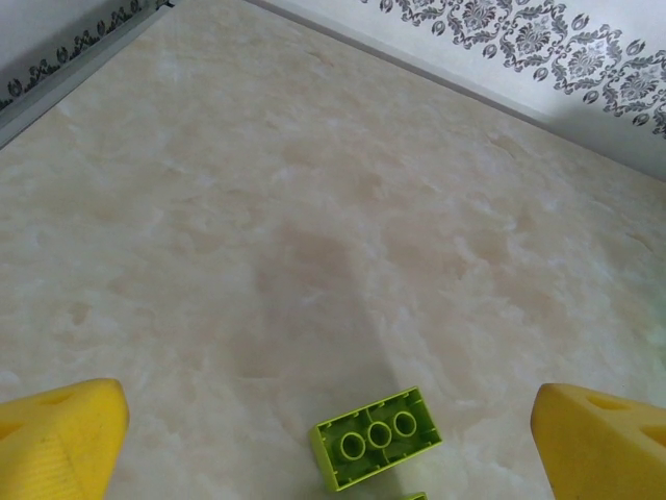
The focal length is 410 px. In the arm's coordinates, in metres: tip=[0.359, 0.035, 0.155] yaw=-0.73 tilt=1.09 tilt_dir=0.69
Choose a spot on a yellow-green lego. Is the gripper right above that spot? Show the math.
Yellow-green lego: pixel (368, 440)
Where the gripper would land: (247, 476)
Offset right in the picture ≈ 0.057 m
Offset up in the picture ≈ 0.016 m
Picture right, in the arm's axes = (cos(yaw), sin(yaw)) = (cos(-0.73), sin(-0.73)) = (0.745, -0.667)
Picture up, in the arm's axes = (-sin(yaw), cos(yaw)) = (0.667, 0.745)
Move = offset right · picture right + offset up · picture up = 0.057 · (0.745, -0.667) + 0.016 · (0.667, 0.745) = (0.053, -0.026) m
Goal = tip + move = (0.359, 0.035) + (0.053, -0.026) = (0.412, 0.009) m
Length of the move = √(0.053² + (-0.026)²) = 0.059 m
Lined up (within 0.02 m)? 0.059 ≥ 0.02, so no
